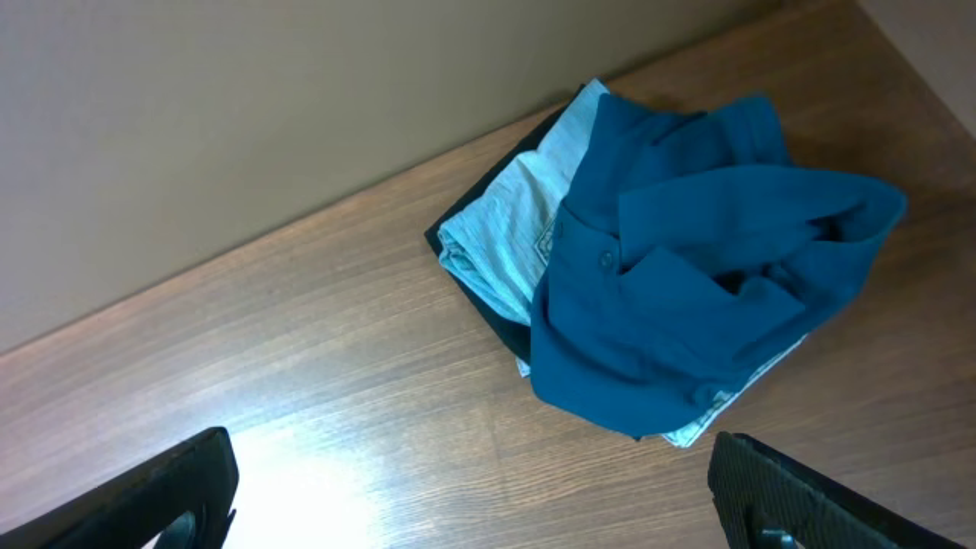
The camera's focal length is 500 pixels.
(1) What advance is still needed to bring the fingertips level with the blue fabric seen at [717, 241]?
A) 51 mm B) 232 mm C) 84 mm D) 140 mm
Solution: B
(2) Could you work out how far sideways the hand has to go to line up with the blue fabric seen at [717, 241]?
A) right by 152 mm B) left by 152 mm
Solution: A
